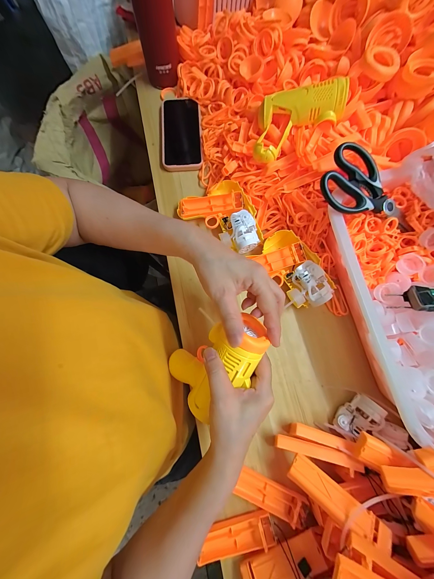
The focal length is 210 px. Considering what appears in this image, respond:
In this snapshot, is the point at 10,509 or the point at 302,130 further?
the point at 302,130

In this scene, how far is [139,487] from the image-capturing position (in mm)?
199

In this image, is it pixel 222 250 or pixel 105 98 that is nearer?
pixel 222 250

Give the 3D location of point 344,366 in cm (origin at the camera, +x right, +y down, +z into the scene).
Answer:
(20.8, 12.6, 33.8)

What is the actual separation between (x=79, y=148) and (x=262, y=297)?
2.269 feet

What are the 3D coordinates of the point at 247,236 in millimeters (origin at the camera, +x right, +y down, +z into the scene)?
(49, -87, 338)

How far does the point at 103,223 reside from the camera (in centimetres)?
26.7

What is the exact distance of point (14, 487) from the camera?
0.131 metres

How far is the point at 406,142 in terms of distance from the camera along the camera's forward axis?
0.319 metres

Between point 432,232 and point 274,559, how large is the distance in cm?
47.9

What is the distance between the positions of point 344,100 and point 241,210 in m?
0.213

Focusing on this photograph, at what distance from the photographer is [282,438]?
29.5 cm

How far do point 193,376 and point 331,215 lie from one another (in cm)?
30.2

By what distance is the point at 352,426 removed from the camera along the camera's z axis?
11.84 inches

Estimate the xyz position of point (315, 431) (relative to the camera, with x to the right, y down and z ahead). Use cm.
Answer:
(14.0, 20.2, 29.6)

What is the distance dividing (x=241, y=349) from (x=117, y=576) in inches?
10.78

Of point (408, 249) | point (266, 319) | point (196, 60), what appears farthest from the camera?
point (196, 60)

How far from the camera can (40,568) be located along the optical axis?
129mm

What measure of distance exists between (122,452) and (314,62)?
61.9 cm

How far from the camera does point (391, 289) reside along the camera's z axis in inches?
11.42

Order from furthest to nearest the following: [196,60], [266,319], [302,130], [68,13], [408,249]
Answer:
[68,13] > [196,60] > [302,130] > [408,249] > [266,319]

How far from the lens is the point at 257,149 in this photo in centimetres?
33.4

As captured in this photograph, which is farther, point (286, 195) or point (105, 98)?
point (105, 98)
